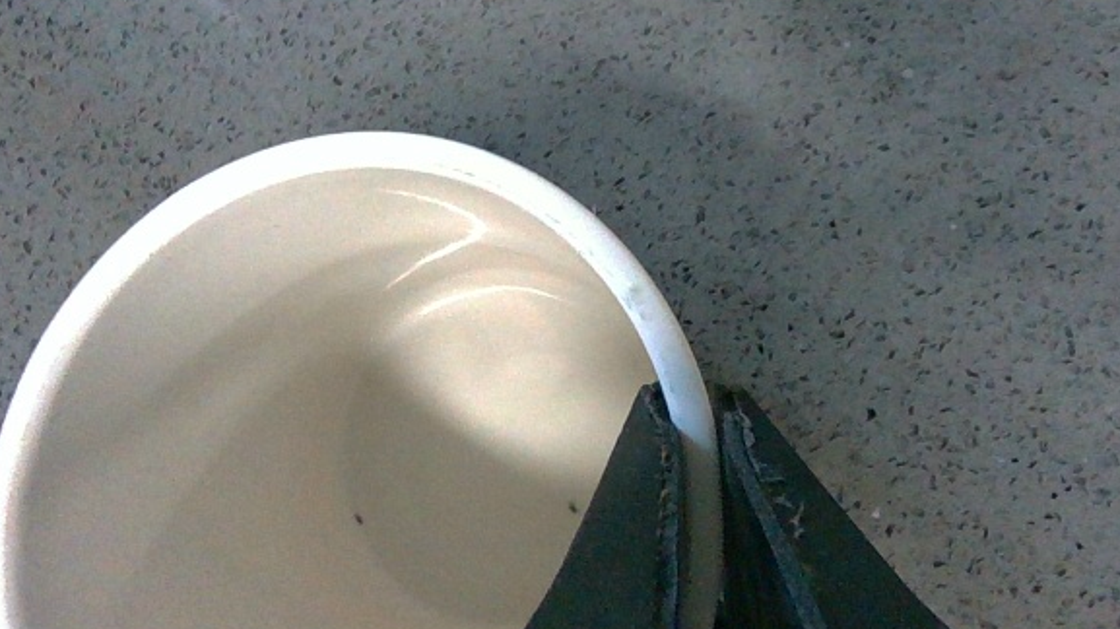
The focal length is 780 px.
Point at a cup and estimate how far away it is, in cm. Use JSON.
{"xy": [313, 424], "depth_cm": 15.3}
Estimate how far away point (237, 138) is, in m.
0.206
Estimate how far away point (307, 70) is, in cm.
20.8
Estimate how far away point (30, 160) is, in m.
0.209
